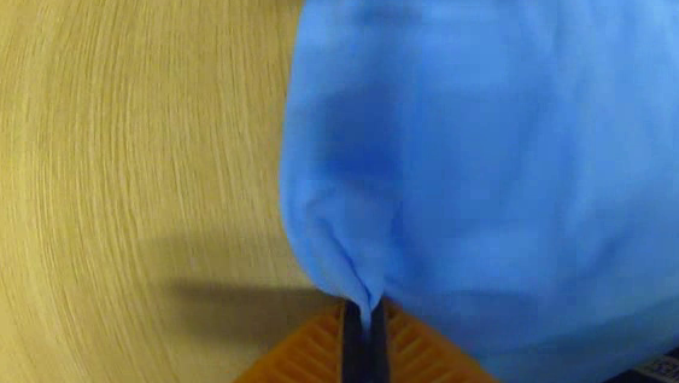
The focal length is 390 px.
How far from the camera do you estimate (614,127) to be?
148mm

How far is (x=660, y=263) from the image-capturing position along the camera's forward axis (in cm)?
14.0

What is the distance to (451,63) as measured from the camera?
158 mm

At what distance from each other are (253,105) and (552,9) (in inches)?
6.37

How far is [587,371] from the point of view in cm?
14.2

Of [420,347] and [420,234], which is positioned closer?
[420,347]

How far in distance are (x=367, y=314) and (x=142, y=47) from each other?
0.188 metres

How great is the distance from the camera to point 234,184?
6.63 inches

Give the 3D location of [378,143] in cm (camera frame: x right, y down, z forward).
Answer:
(1.6, -2.2, 15.5)

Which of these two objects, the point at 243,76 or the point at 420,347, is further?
the point at 243,76

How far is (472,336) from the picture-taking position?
0.483 ft

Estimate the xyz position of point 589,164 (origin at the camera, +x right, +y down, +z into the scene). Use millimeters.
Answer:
(112, -11, 147)

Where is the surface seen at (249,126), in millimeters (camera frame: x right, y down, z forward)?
(-42, -33, 170)

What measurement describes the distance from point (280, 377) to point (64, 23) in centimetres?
25.9

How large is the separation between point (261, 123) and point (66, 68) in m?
0.140

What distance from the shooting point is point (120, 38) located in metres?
0.180

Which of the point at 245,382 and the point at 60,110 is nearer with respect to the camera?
the point at 245,382

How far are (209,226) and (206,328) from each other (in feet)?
0.181

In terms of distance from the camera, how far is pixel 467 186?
0.151 metres

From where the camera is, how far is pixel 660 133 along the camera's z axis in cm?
14.5

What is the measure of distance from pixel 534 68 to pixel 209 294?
7.55 inches
